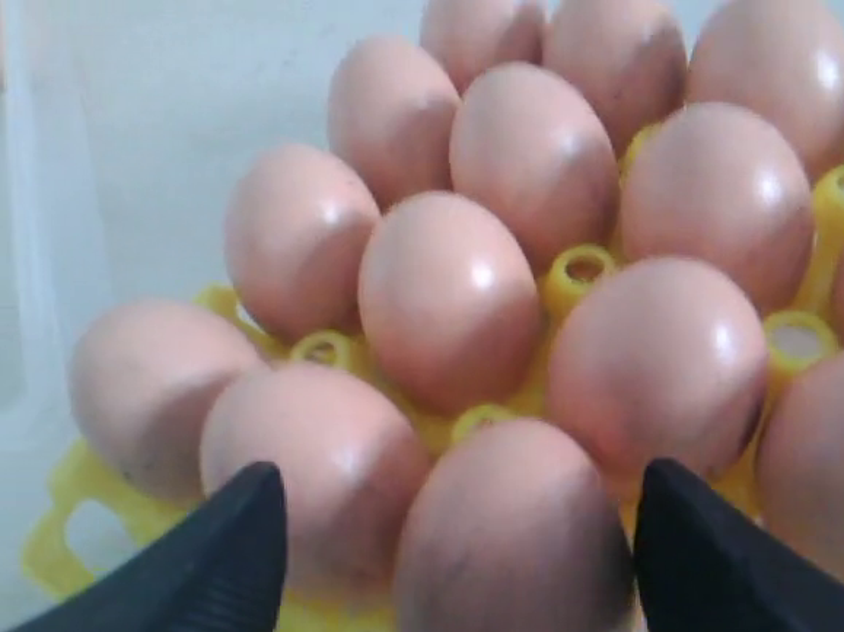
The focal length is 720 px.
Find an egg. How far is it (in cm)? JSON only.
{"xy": [510, 583], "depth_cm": 10.6}
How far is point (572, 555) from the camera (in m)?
0.108
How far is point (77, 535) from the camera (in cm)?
20.8
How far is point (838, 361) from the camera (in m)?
0.124
